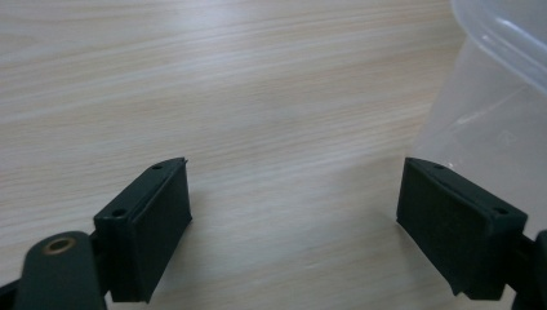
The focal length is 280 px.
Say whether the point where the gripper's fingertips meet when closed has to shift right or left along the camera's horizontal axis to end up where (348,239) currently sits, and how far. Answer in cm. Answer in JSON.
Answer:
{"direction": "right", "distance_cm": 1.8}

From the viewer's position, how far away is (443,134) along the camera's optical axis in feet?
0.41

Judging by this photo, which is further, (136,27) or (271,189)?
(136,27)

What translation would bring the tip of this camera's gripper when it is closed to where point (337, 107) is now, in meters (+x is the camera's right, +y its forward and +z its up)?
(0.020, 0.017, 0.030)

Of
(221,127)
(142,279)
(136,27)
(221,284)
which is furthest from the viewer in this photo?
(136,27)

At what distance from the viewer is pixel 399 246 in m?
0.10

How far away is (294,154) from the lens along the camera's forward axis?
118mm

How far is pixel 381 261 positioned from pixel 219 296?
0.06m

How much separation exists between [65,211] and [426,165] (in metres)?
0.13

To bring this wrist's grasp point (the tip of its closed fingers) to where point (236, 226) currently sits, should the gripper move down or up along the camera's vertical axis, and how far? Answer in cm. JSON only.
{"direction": "down", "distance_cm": 1.9}

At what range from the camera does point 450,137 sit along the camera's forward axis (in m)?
0.12

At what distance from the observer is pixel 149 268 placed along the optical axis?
2.68 inches

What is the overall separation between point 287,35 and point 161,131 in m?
0.08

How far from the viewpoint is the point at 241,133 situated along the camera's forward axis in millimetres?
122

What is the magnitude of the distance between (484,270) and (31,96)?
0.18 metres

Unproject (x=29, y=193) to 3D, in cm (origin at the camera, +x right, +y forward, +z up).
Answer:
(-9.3, 10.5, -1.4)

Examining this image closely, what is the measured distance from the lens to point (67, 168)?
110 mm

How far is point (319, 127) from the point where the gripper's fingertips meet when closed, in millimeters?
26

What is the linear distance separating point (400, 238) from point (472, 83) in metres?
0.10

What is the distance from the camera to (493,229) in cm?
6.3

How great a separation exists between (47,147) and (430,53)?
7.47 inches

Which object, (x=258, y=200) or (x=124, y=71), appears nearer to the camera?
(x=258, y=200)

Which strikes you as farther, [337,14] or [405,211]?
[337,14]

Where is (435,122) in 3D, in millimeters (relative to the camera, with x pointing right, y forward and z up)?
(78, 134, 16)

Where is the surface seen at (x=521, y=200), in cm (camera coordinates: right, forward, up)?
(9.4, 10.5, -1.7)

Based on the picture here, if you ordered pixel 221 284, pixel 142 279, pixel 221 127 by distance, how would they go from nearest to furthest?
pixel 142 279, pixel 221 284, pixel 221 127

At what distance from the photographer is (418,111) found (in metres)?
0.13
